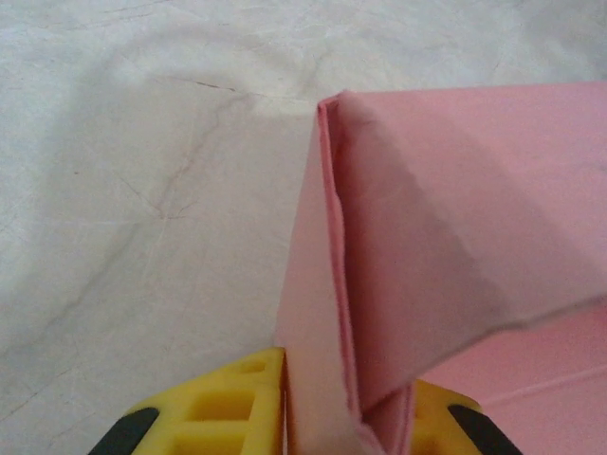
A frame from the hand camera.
Tell me the distance between the surface at (359, 51) and the surface at (517, 31). Measure in cm.
That's roughly 11.3 cm.
the camera and the surface at (359, 51) more than 50 cm apart? Write 1 for yes and 0 for no.
0
Check whether the distance from the camera to the surface at (38, 157) exceeds 11 cm. Write 1 for yes and 0 for no.
1
